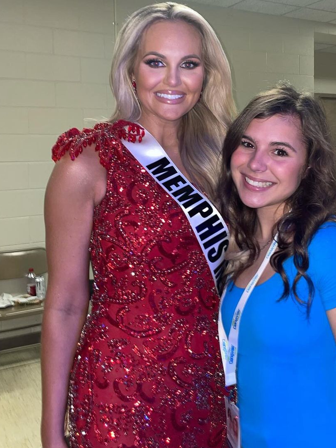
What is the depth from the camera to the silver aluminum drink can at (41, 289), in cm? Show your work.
Opposite edges: (41, 275), (41, 300)
Real size across the line of sight ≈ 18.1 cm
Apparent size = 300 - 275 = 25 px
Focal length ≈ 490 px
Distance = focal length · real size / apparent size = 490 · 18.1 / 25 = 354.8 cm
